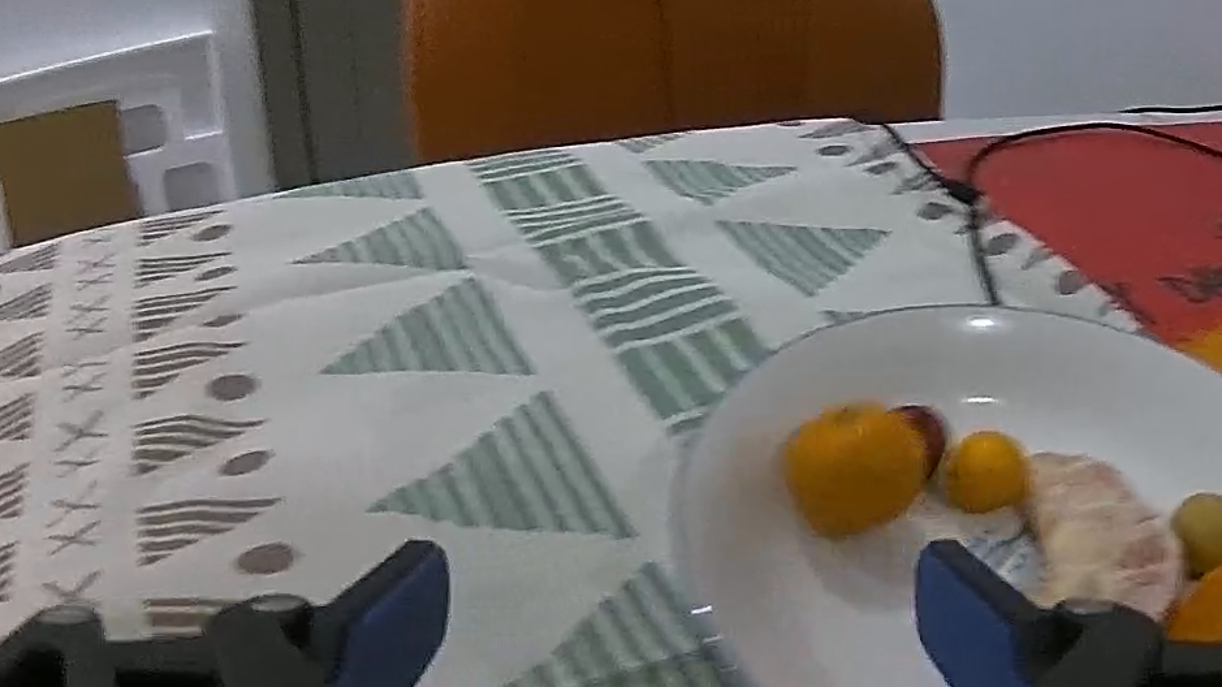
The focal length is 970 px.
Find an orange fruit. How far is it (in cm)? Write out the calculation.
Position in the image: (859, 459)
Edge pixels: (790, 493), (922, 438)
Span in the image = √((922 - 790)² + (493 - 438)²) = 143 px
True span ≈ 4.1 cm
Depth = focal length × true span / span in the image = 970 × 4.1 / 143 = 27.8 cm
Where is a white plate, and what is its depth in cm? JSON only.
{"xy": [815, 618], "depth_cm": 24.5}
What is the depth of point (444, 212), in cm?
45.0
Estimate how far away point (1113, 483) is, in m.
0.272
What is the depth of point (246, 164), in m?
1.559
